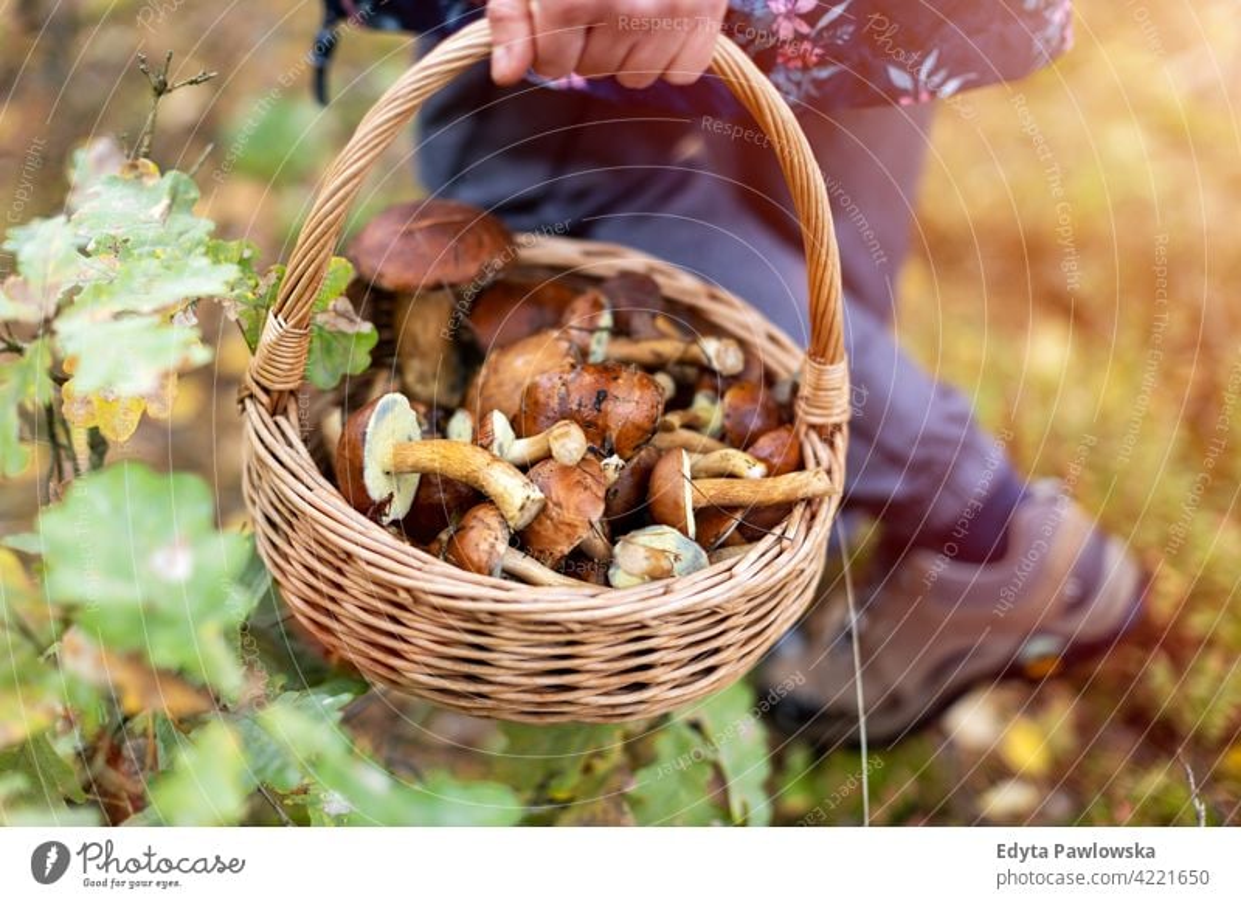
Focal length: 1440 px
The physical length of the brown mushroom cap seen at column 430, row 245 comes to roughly 10 cm.
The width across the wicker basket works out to 34 cm.
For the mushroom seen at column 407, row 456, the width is 6 cm.
